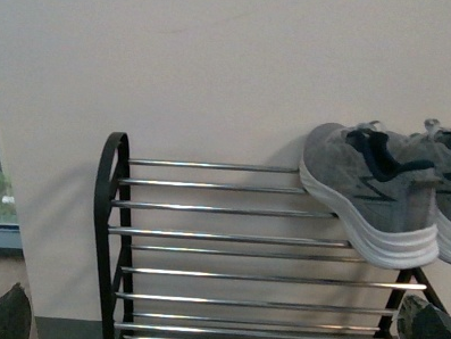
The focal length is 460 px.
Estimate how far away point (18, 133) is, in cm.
65.8
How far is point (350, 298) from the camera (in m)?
0.776
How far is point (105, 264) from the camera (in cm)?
53.4
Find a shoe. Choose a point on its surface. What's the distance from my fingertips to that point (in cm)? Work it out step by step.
Where the fingertips would meet: at (209, 304), depth ≈ 10.2 cm
Shoe: at (381, 197), depth ≈ 45.2 cm
Forward = object depth - fingertip depth = 45.2 - 10.2 = 35.0 cm
Right of the fingertips ≈ 20.3 cm
Down from the fingertips ≈ -3.3 cm
Distance = sqrt(forward^2 + right^2 + down^2) = sqrt(35.0^2 + 20.3^2 + (-3.3)^2) = 40.6 cm
